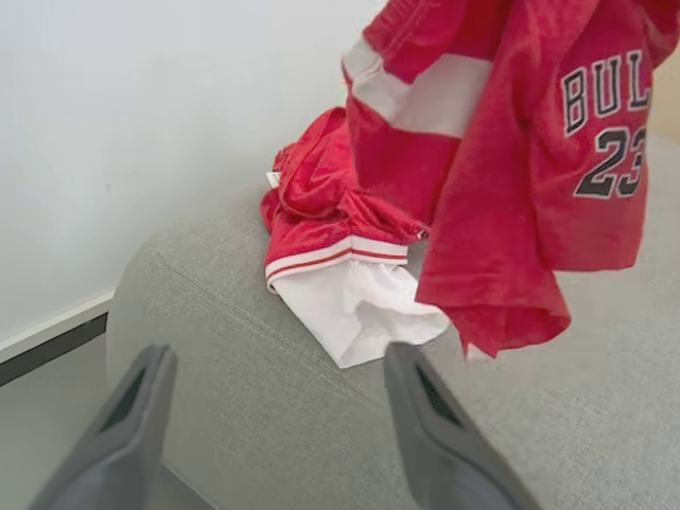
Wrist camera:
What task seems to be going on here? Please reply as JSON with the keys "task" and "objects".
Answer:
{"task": "handling or picking up clothes", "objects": ["red and white garments"]}
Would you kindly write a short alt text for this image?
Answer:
A robot or hand-held gripper's view of red and white clothes on and above a grey fabric surface.
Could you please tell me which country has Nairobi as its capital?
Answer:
Nairobi is the capital of Kenya.
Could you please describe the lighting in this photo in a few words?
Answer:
Bright, soft and fairly even
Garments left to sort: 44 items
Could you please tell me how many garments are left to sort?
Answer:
There are 44 items left to sort.
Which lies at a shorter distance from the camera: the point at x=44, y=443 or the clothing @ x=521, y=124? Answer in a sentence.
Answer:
In the comparison between the point at x=44, y=443 and the clothing @ x=521, y=124, the closer to the camera is the clothing @ x=521, y=124.
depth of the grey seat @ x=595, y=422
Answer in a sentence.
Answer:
Measured from the camera, the grey seat @ x=595, y=422 is 385 millimeters away.
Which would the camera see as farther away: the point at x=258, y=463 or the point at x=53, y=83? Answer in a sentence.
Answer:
Between the point at x=258, y=463 and the point at x=53, y=83, the object deeper in the scene is the point at x=53, y=83.
